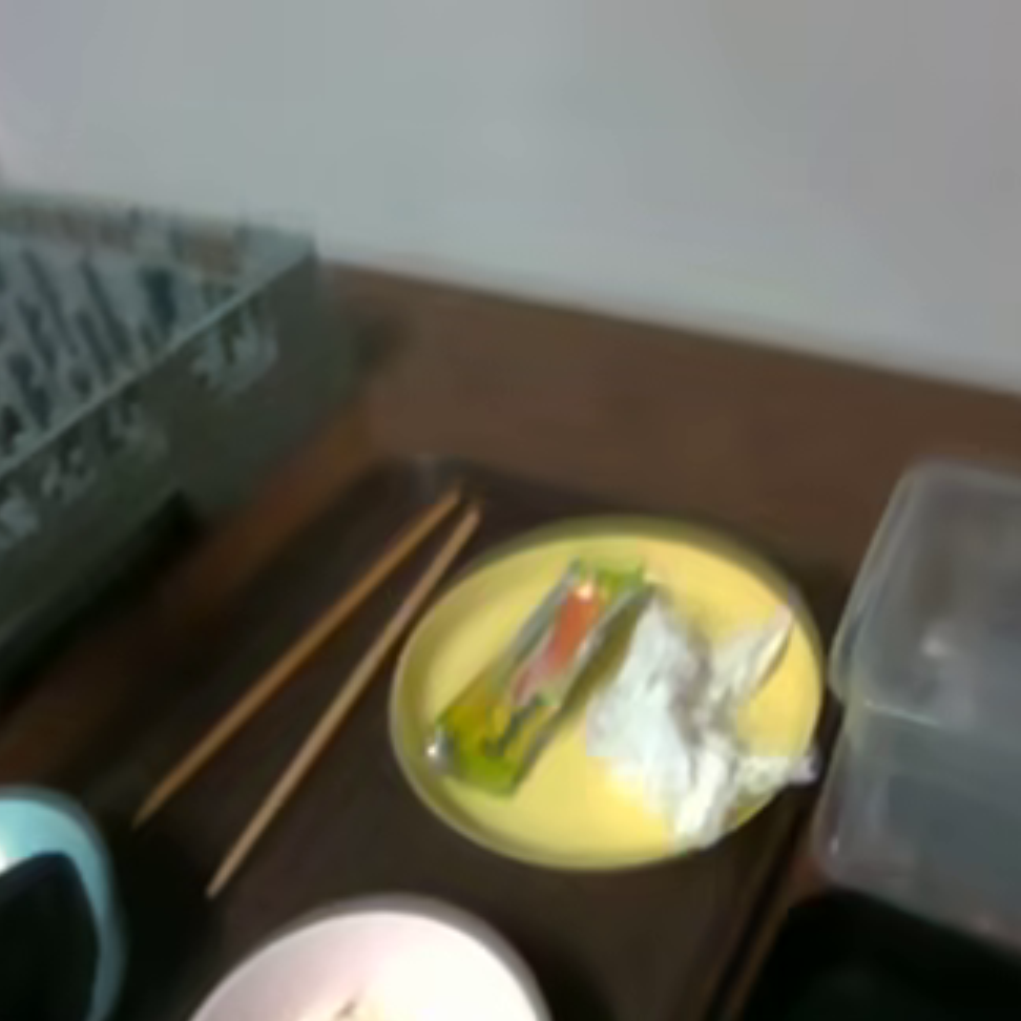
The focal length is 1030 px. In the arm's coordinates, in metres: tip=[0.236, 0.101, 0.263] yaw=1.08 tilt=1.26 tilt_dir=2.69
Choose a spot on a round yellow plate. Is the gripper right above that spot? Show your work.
Round yellow plate: pixel (568, 824)
Going straight down, the gripper lands: below the image
Offset right in the image ≈ -0.039 m
Offset up in the image ≈ 0.187 m
Image right, in the arm's axes = (cos(yaw), sin(yaw)) = (cos(1.08), sin(1.08)) = (0.471, 0.882)
Image up, in the arm's axes = (-sin(yaw), cos(yaw)) = (-0.882, 0.471)
Move = offset right · image right + offset up · image up = -0.039 · (0.471, 0.882) + 0.187 · (-0.882, 0.471) = (-0.183, 0.054) m
Goal = tip + move = (0.236, 0.101) + (-0.183, 0.054) = (0.053, 0.155) m
Distance to move = √((-0.183)² + 0.054²) = 0.191 m
Lined up (within 0.02 m)? 0.191 ≥ 0.02, so no
